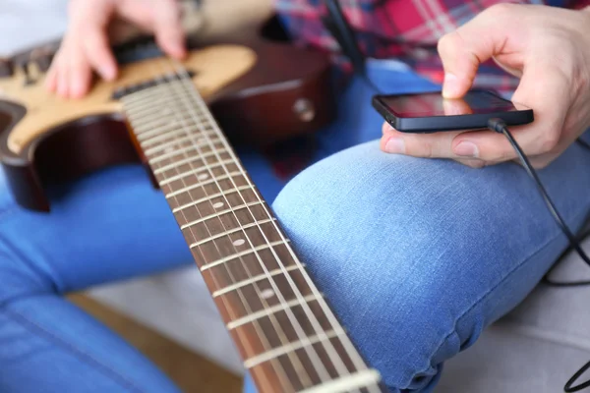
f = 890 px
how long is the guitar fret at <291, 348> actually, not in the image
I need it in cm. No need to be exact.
~5 cm

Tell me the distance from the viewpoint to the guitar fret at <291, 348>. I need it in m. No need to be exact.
~0.43 m

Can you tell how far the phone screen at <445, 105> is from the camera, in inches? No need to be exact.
~22 in

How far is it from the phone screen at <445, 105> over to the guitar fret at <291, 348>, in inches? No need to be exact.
~8 in

